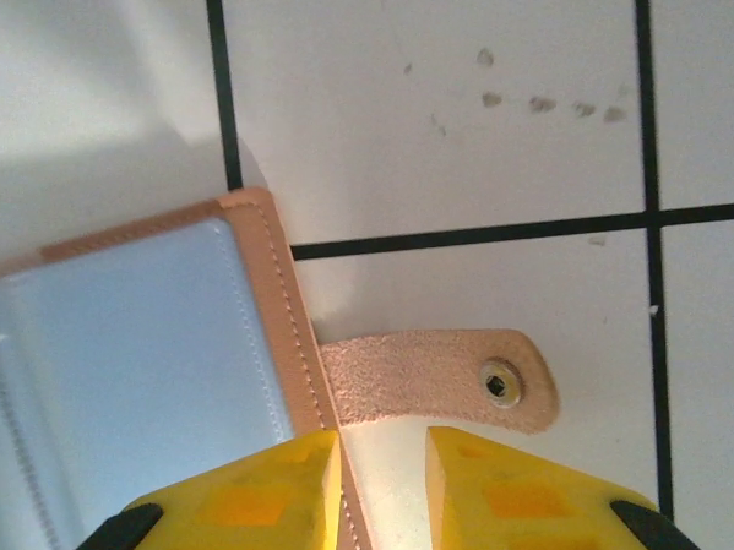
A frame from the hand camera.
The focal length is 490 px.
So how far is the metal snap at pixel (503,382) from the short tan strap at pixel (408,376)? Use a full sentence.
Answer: The 3D distance between the metal snap at pixel (503,382) and the short tan strap at pixel (408,376) comes to 2 cm.
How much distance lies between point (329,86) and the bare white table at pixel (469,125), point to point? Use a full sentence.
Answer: Going straight from point (329,86) to the bare white table at pixel (469,125) covers 3 cm.
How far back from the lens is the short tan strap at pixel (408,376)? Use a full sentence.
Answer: From where the picture was taken, the short tan strap at pixel (408,376) is about 12 cm away.
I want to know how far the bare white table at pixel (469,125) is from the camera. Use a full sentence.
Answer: The bare white table at pixel (469,125) lies at roughly 11 cm from the camera.
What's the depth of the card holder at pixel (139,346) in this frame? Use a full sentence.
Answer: Seen from the camera, the card holder at pixel (139,346) lies at a depth of 12 cm.
